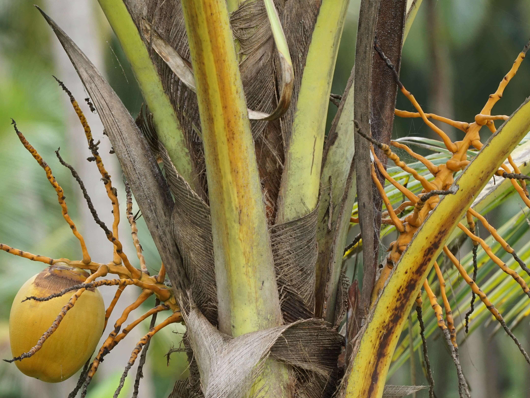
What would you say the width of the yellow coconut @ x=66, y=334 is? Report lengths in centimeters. 16.8 centimeters
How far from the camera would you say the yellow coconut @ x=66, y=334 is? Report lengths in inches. 69.7 inches
